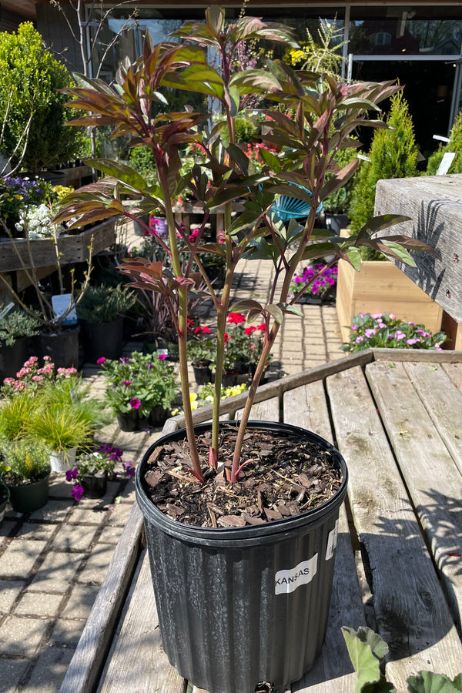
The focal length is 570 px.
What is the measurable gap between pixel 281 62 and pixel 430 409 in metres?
1.83

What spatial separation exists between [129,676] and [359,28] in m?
10.5

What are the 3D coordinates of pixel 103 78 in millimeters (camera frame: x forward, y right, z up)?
(9000, -1999, 4210)

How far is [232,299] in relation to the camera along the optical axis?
5.98 metres

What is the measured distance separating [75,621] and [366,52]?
9.91 m

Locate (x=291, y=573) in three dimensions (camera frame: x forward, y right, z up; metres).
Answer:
(1.14, 0.12, -0.45)

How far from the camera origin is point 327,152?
108cm

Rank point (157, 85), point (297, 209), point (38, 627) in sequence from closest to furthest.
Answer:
point (157, 85)
point (38, 627)
point (297, 209)

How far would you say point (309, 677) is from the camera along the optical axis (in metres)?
1.29

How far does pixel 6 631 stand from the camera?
7.29 ft

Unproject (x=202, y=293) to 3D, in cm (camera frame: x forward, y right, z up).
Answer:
(139, -7, 13)

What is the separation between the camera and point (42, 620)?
228cm

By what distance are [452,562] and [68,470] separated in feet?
7.09

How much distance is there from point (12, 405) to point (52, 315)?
1535 millimetres

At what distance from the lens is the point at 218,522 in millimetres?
1165

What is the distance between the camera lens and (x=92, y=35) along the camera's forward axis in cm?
935

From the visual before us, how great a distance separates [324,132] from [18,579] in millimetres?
2298

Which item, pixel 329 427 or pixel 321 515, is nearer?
pixel 321 515

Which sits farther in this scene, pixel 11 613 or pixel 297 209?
pixel 297 209

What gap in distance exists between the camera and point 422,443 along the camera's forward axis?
2.18m

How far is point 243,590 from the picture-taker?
3.71 ft

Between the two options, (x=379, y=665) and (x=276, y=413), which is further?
(x=276, y=413)

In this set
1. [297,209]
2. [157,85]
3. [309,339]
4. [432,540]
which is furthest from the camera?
[297,209]
